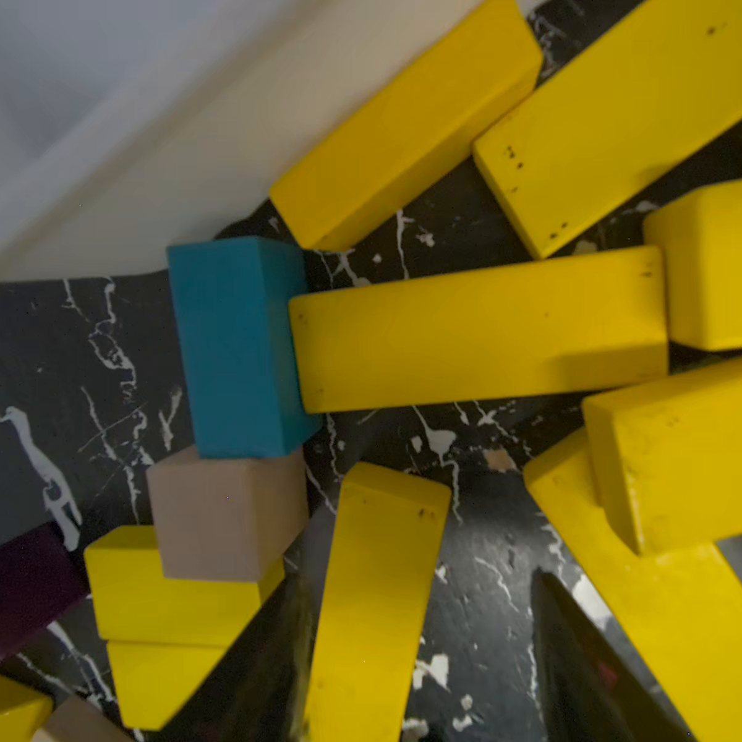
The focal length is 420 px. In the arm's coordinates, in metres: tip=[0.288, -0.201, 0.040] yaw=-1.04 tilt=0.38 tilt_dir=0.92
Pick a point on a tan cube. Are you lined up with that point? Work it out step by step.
Tan cube: pixel (225, 515)
Spot straight below the gripper: (426, 578)
Gap right in the picture ≈ -0.049 m
Gap up in the picture ≈ 0.015 m
Picture right, in the arm's axes = (cos(yaw), sin(yaw)) = (cos(-1.04), sin(-1.04)) = (0.506, -0.862)
Picture up, in the arm's axes = (-sin(yaw), cos(yaw)) = (0.862, 0.506)
Move = gap right × picture right + gap up × picture up = -0.049 × (0.506, -0.862) + 0.015 × (0.862, 0.506) = (-0.012, 0.050) m
Target = tip + move = (0.288, -0.201) + (-0.012, 0.050) = (0.276, -0.151) m
Length of the move = √((-0.012)² + 0.050²) = 0.051 m
Lined up (within 0.02 m)? 0.051 ≥ 0.02, so no
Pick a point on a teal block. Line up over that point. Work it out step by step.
Teal block: pixel (240, 345)
Spot straight below the gripper: (426, 578)
Gap right in the picture ≈ -0.044 m
Gap up in the picture ≈ 0.054 m
Picture right, in the arm's axes = (cos(yaw), sin(yaw)) = (cos(-1.04), sin(-1.04)) = (0.506, -0.862)
Picture up, in the arm's axes = (-sin(yaw), cos(yaw)) = (0.862, 0.506)
Move = gap right × picture right + gap up × picture up = -0.044 × (0.506, -0.862) + 0.054 × (0.862, 0.506) = (0.024, 0.065) m
Target = tip + move = (0.288, -0.201) + (0.024, 0.065) = (0.312, -0.136) m
Length of the move = √(0.024² + 0.065²) = 0.069 m
Already lined up (within 0.02 m)? 0.069 ≥ 0.02, so no
